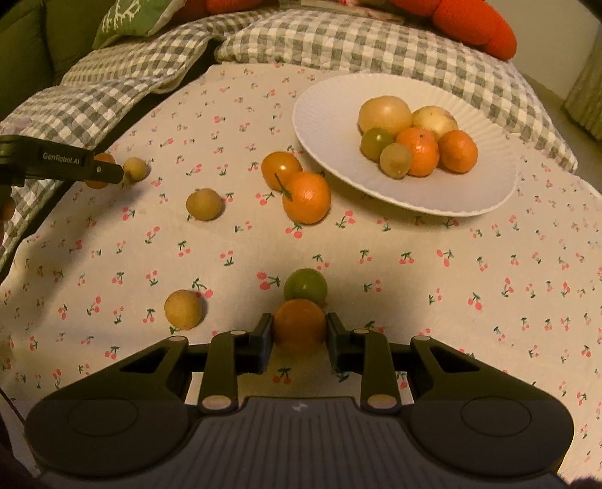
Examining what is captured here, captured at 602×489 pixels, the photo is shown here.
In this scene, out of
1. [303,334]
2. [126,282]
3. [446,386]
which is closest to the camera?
[446,386]

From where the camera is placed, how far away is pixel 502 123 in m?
0.28

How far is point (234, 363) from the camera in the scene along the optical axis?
0.243 feet

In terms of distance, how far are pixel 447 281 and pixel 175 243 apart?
0.21 meters

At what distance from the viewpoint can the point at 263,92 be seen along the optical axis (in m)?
0.32

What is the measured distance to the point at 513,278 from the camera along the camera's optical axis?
0.604 feet

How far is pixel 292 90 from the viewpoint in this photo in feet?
1.03

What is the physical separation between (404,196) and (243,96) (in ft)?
0.84

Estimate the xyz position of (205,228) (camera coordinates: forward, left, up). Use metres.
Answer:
(0.212, 0.073, 0.022)

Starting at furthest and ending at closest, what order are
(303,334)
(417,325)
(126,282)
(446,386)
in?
(126,282)
(417,325)
(303,334)
(446,386)

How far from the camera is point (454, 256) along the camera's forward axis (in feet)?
0.63

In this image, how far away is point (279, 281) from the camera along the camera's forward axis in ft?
0.62

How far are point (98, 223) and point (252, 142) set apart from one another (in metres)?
0.17

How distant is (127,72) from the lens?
13.74 inches

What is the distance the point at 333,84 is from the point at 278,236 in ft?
0.58

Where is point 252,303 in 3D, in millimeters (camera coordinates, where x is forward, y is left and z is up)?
(181, 30, -31)

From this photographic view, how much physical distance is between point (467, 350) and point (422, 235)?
0.09 metres

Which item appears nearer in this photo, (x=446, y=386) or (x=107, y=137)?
(x=446, y=386)

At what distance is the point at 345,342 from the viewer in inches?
3.93

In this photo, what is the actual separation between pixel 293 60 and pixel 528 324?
438mm

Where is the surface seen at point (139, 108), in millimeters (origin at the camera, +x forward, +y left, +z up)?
(308, 225, 208)

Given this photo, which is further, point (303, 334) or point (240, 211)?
point (240, 211)

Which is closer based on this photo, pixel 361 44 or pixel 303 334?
pixel 303 334
